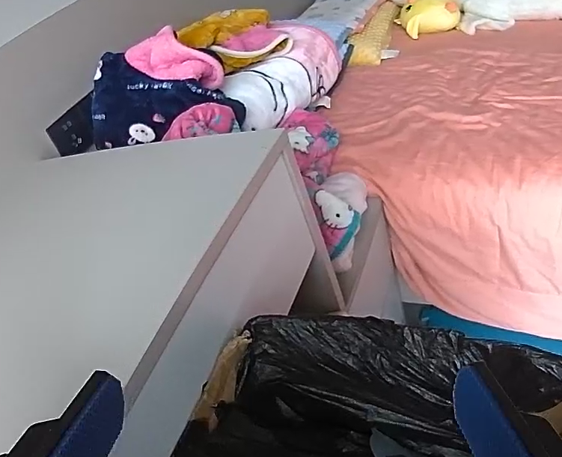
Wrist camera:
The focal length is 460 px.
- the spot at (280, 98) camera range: 35.4 inches
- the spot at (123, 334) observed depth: 13.4 inches
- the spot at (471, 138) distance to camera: 34.1 inches
